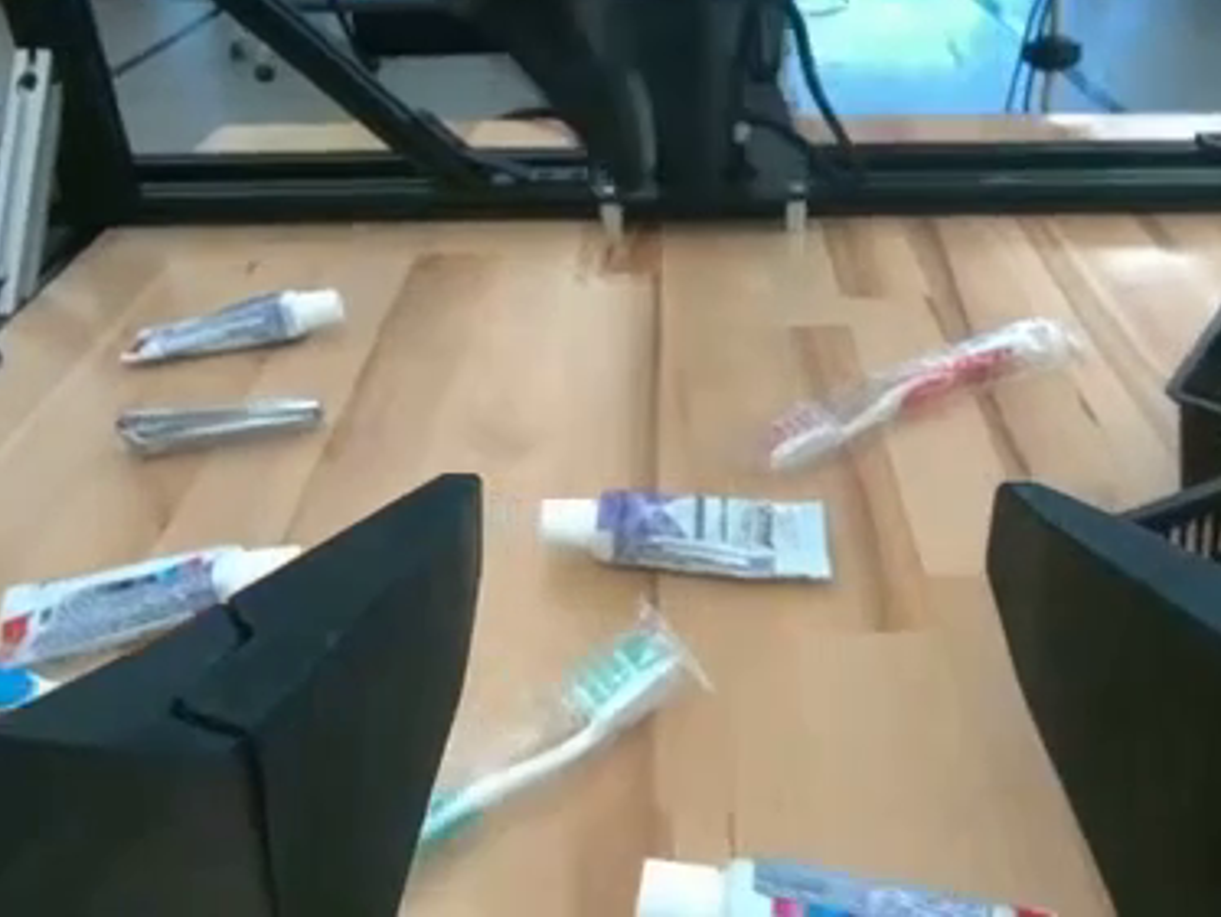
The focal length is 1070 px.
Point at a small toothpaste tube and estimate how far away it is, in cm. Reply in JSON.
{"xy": [269, 318], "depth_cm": 51.0}
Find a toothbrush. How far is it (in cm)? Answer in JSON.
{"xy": [634, 673], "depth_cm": 31.2}
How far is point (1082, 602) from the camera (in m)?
0.09
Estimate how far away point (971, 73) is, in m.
3.14
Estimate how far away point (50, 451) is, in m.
0.44
